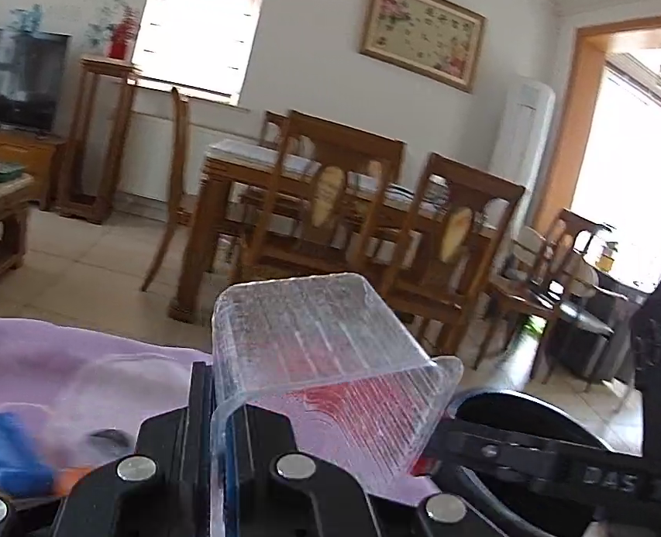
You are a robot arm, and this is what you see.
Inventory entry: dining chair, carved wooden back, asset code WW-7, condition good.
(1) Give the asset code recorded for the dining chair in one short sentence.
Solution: The dining chair's asset code is WW-7.
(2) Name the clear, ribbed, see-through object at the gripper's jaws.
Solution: It is a clear plastic container.
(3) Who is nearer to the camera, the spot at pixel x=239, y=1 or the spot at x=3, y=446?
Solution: the spot at x=3, y=446
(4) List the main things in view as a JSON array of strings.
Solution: ["robot gripper", "transparent item", "dining table", "wooden chairs", "framed picture", "window", "television", "tall wooden stand", "purple cloth"]
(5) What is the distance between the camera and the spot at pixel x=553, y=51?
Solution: around 3.7 meters
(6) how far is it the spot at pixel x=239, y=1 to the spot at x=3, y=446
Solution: around 3.8 meters
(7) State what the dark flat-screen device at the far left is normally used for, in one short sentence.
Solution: It is normally used for watching programmes and films.
